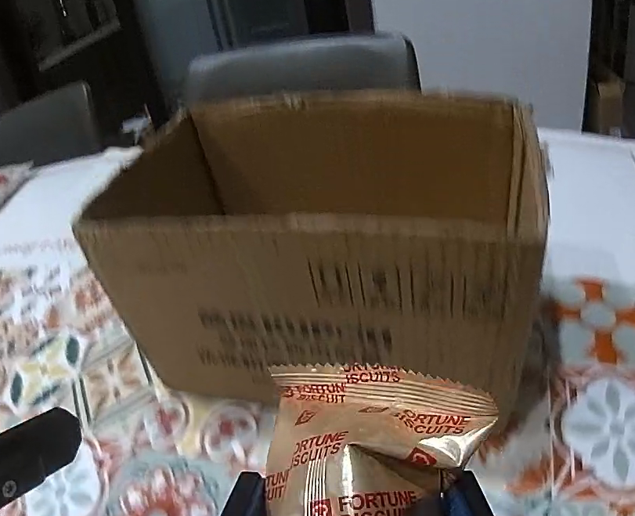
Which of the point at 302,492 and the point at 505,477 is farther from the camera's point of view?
the point at 505,477

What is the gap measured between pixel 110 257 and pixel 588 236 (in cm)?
37.8

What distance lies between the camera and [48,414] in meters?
0.124

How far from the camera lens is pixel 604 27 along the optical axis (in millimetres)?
2748

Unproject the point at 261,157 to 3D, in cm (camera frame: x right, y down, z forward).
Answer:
(-4.1, -7.3, 34.5)

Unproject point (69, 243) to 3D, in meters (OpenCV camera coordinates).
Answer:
(-0.305, -0.029, 0.542)

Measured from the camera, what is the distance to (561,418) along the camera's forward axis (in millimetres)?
256

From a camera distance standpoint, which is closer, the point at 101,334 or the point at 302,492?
the point at 302,492

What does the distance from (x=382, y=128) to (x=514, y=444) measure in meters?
0.211

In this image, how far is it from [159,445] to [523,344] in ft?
0.779

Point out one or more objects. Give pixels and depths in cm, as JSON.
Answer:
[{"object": "bench", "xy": [607, 191], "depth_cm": 43.9}, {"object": "open cardboard box", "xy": [341, 261], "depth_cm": 19.3}]

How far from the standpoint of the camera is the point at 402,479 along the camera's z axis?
89 millimetres

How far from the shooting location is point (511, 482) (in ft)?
0.758

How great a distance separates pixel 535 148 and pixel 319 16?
1.299 metres

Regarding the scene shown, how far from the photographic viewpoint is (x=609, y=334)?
298 mm

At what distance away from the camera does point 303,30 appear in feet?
4.559

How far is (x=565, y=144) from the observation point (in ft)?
1.730

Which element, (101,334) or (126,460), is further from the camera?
(101,334)
